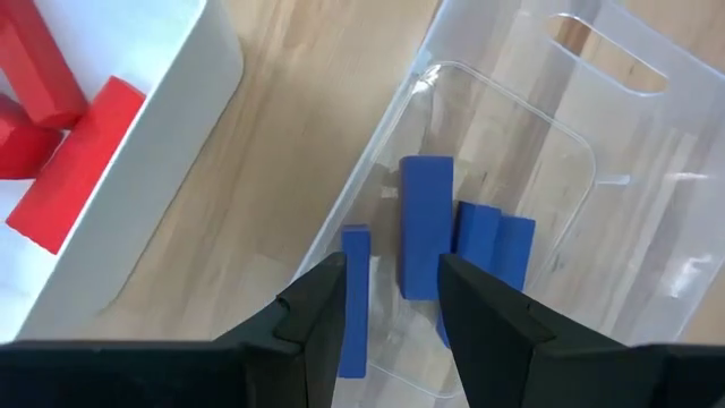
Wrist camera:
Prompt: Which direction, left or right, would the red bar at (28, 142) travel in this view if relocated farther from the gripper on the same side?
Response: left

Prompt: Suppose a hand presses on the camera-view right side of the red bar and shoves it sideways; will the red bar go toward the gripper or away from the gripper?
Response: away from the gripper

Prompt: Turn this photo upside down. Is the red block at (43, 215) then to the right or left of the gripper?
Response: right

Prompt: If the image were displayed upside down on a monitor, which of the red block at (43, 215) or the red bar would a viewer see further up the screen?
Response: the red block

Prompt: A card covers exactly one half of the image, left or right. Which half must it be if the red block at (43, 215) is showing?
Response: right

